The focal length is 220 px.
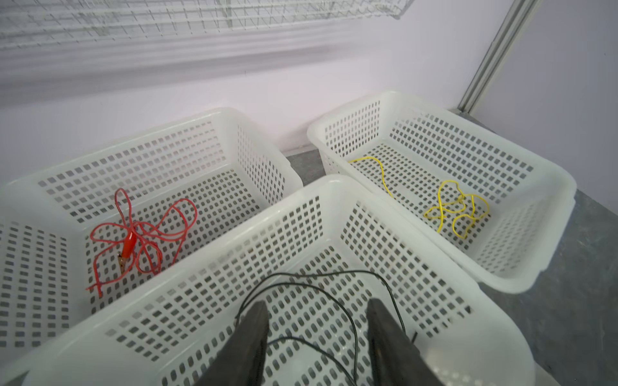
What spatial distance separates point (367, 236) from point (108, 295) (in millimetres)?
362

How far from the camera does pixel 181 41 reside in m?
0.323

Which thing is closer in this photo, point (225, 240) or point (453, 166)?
point (225, 240)

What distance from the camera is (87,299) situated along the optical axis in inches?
11.51

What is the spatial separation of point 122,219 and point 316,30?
1.489 ft

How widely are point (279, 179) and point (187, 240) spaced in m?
0.179

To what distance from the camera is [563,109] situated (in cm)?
48.6

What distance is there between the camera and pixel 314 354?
0.260 meters

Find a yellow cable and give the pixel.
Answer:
(456,208)

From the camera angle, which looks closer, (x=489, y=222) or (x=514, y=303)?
(x=514, y=303)

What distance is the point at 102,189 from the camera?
350mm

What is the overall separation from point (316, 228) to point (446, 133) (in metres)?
0.323

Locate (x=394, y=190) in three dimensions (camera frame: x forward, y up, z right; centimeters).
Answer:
(42.7, -0.1, 16.0)

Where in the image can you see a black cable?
(336, 301)

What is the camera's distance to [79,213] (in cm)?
34.5

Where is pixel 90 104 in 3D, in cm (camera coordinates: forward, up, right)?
(32.9, 12.1, -33.7)

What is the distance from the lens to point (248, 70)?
385 mm

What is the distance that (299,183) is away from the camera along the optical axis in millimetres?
298
